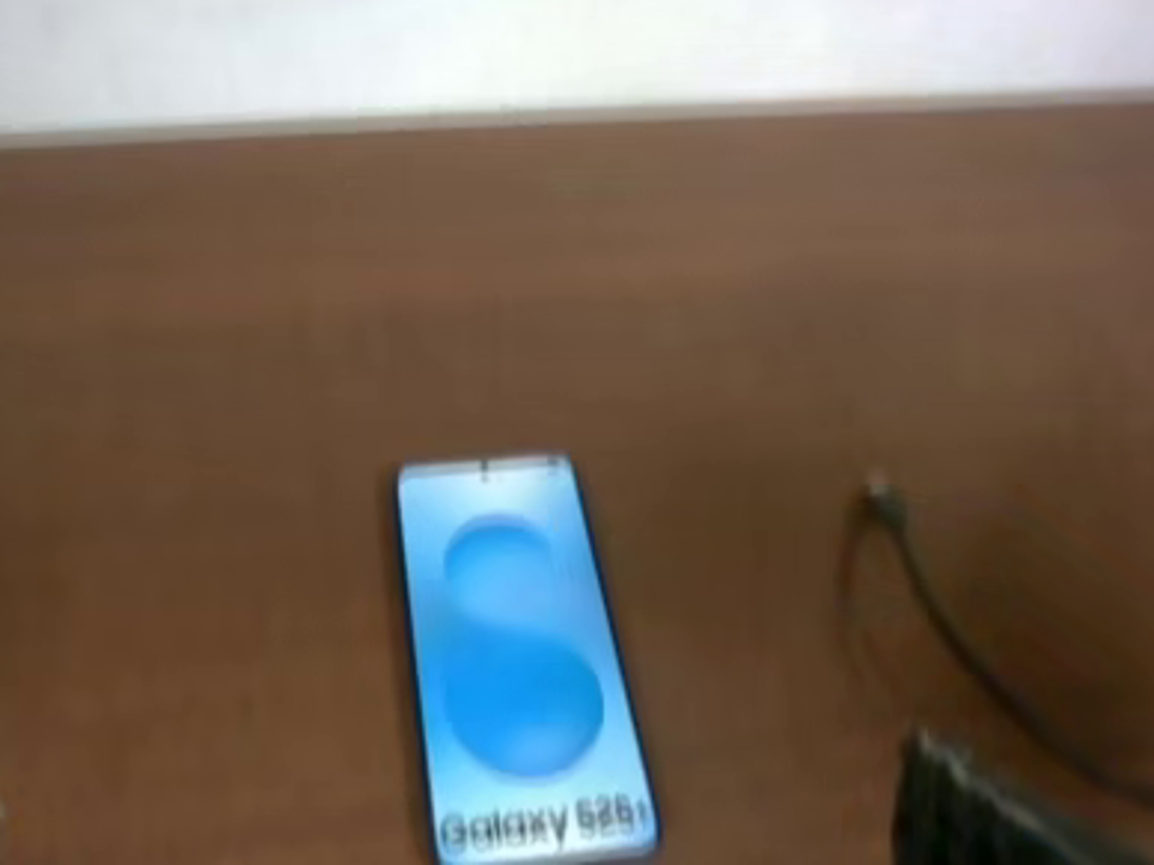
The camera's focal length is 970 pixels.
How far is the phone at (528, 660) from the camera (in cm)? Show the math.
Physical span ≈ 7.2 cm
Edges: (418, 673), (616, 650)
Span in the image = √((616 - 418)² + (673 - 650)²) = 199 px
Depth = focal length · physical span / span in the image = 970 · 7.2 / 199 = 35.1 cm
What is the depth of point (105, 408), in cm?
41.7
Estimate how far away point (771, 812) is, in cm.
32.7
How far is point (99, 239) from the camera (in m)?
0.48
